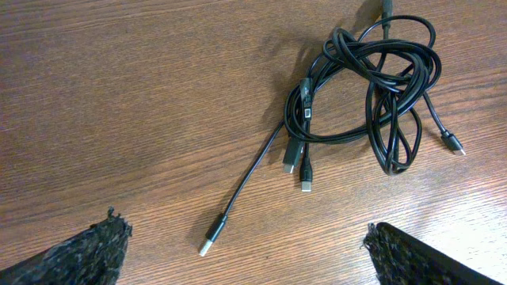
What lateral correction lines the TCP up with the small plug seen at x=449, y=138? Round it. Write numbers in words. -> right by seventeen centimetres
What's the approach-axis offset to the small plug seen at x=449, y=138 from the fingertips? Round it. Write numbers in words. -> thirteen centimetres
